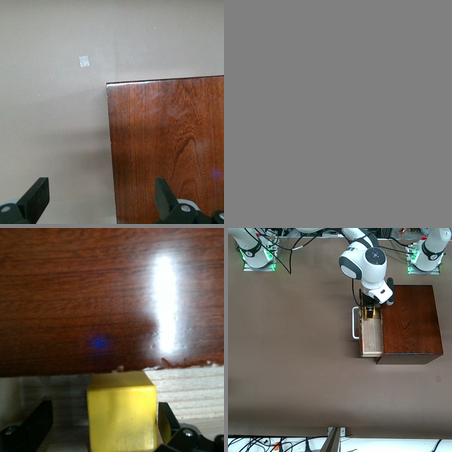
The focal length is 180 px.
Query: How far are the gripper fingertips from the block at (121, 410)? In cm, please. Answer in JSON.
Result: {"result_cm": 4}
